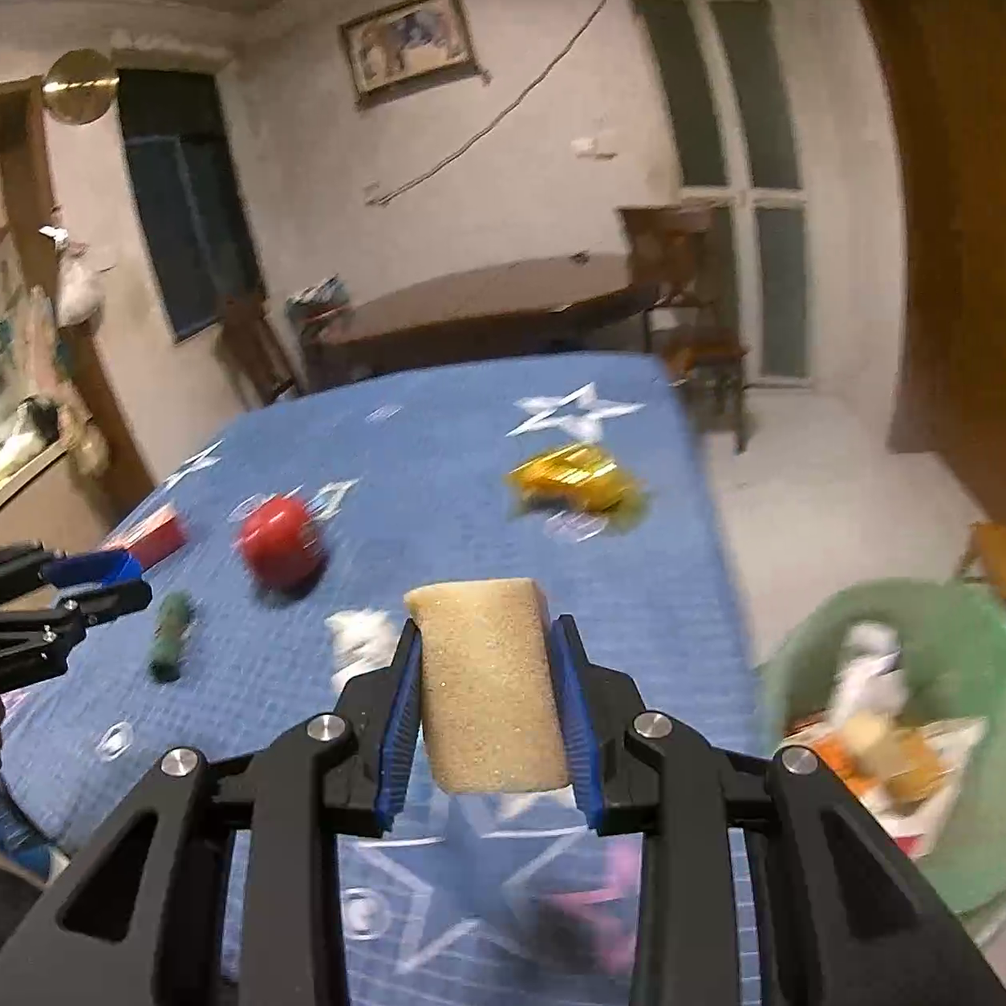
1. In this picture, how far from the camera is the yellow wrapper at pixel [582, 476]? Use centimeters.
38.3 centimeters
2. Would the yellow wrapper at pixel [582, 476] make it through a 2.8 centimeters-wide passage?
no
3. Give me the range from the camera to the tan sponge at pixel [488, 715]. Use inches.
3.7 inches
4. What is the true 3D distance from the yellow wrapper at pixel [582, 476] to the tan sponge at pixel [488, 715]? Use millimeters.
307 millimeters
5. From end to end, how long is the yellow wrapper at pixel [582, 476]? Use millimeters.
102 millimeters
